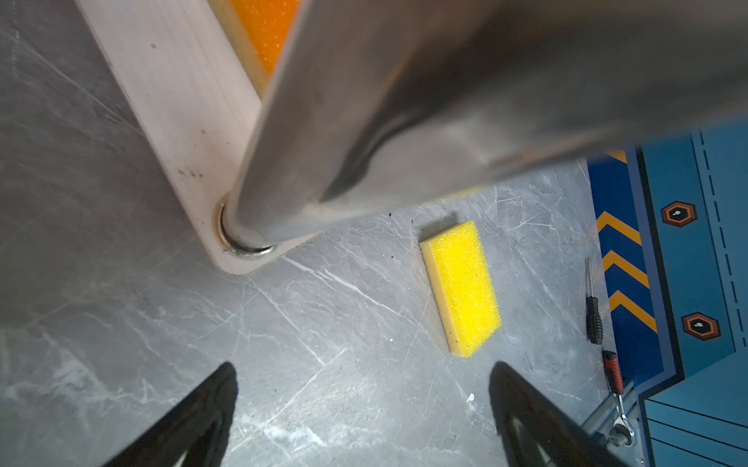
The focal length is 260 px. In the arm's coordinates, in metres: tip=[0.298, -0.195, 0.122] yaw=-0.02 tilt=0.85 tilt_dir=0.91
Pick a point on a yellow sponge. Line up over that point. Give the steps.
Yellow sponge: at (453, 250)
Spot straight below the gripper: (278, 330)
Gap right in the picture ≈ 0.173 m
Gap up in the picture ≈ 0.060 m
Picture right, in the arm's axes = (cos(yaw), sin(yaw)) = (cos(-0.02), sin(-0.02)) = (1.000, -0.020)
Picture up, in the arm's axes = (-sin(yaw), cos(yaw)) = (0.020, 1.000)
Move = gap right · picture right + gap up · picture up = 0.173 · (1.000, -0.020) + 0.060 · (0.020, 1.000) = (0.174, 0.057) m
Target = tip + move = (0.298, -0.195) + (0.174, 0.057) = (0.472, -0.138) m
Distance to move = √(0.174² + 0.057²) = 0.183 m
Lined up to begin with (within 0.02 m)? 0.183 ≥ 0.02, so no
